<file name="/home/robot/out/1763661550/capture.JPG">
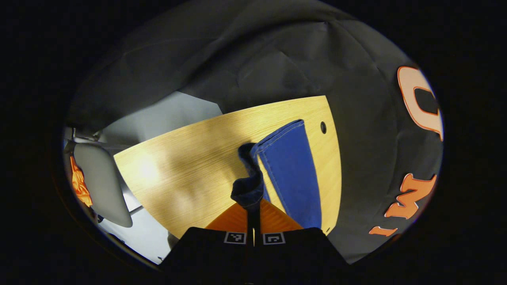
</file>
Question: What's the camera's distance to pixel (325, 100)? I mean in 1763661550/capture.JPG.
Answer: 19.3 inches.

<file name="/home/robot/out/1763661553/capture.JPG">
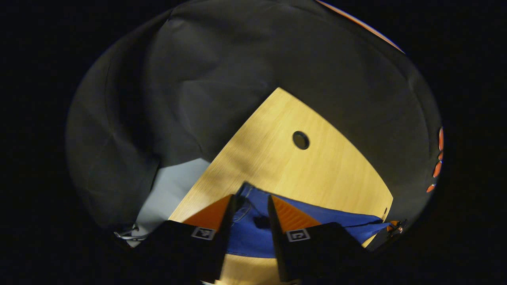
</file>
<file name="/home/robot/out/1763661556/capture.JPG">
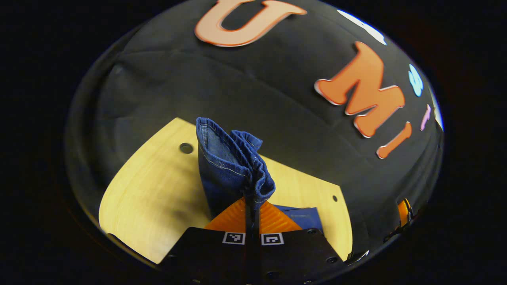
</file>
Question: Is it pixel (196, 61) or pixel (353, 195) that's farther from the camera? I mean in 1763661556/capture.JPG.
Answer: Pixel (353, 195).

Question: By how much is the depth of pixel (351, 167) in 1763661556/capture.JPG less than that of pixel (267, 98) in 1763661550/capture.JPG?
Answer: 11.9 inches.

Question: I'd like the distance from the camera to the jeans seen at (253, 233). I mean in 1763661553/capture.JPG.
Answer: 7.4 inches.

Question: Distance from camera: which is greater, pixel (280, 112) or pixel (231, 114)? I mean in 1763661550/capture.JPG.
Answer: Pixel (280, 112).

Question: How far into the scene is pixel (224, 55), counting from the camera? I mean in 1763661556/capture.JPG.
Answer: 9.9 inches.

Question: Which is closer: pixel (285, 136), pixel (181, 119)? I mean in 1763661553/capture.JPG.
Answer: Pixel (285, 136).

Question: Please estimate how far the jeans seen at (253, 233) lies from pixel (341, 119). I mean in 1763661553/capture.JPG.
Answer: 15.6 inches.

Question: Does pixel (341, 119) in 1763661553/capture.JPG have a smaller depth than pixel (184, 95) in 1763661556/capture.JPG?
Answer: Yes.

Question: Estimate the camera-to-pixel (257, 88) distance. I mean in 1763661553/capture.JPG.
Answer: 14.8 inches.

